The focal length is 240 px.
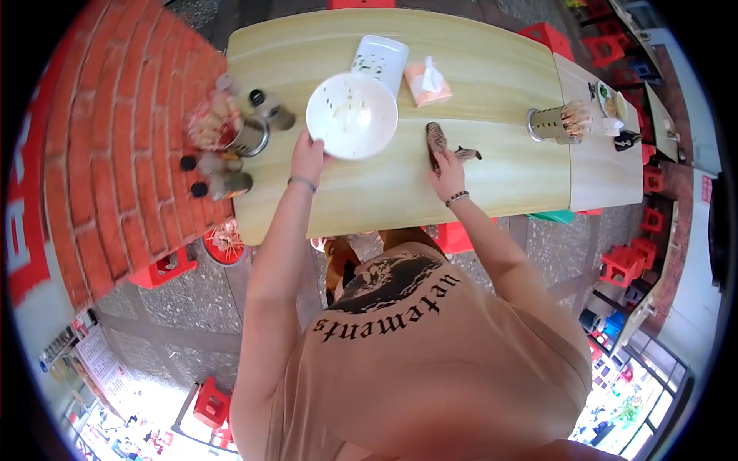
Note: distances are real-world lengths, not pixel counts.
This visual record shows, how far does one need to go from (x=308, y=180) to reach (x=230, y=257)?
0.99 meters

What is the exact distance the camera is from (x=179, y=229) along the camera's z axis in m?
0.35

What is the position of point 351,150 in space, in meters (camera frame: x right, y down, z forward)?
(-0.033, -0.166, 0.449)

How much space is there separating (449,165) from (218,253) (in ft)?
3.77

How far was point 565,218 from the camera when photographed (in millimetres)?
1068

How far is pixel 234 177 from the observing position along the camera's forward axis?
0.50m

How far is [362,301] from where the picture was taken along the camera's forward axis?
0.995ft

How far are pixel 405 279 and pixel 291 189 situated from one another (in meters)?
0.23

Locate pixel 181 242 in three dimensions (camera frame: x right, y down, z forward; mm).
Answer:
(-370, 16, 360)

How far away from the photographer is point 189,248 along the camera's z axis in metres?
1.29

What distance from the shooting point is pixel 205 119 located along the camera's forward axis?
1.075ft

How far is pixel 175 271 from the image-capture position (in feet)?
3.69

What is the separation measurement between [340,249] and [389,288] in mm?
940

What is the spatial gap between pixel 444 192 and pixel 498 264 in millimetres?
209

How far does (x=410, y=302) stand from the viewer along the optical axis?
0.27 m

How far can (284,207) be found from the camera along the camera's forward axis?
370 mm

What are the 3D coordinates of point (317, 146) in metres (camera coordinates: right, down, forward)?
(-0.094, -0.164, 0.410)

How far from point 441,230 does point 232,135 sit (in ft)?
2.81
